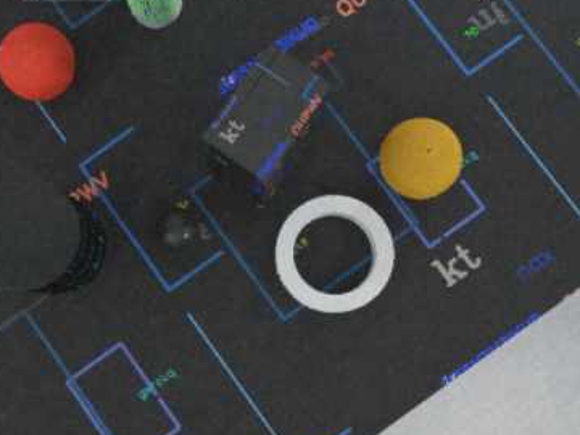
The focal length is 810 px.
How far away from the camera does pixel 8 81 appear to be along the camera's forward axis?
72.6cm

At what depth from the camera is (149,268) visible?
76.1cm

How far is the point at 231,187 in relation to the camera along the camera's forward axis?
0.761m

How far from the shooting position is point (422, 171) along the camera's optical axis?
0.720 meters

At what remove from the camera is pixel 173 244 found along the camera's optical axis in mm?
727

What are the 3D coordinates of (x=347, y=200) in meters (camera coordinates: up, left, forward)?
(0.015, -0.051, 0.753)

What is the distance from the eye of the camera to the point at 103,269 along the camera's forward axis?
0.735 meters

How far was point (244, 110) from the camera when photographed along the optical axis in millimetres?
614

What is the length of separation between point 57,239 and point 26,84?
240 millimetres

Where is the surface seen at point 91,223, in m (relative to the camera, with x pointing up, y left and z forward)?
(-0.005, 0.165, 0.662)

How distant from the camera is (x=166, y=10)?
0.756 m

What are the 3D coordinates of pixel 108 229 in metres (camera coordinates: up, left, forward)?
(-0.011, 0.172, 0.757)

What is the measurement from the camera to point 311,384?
75.5cm
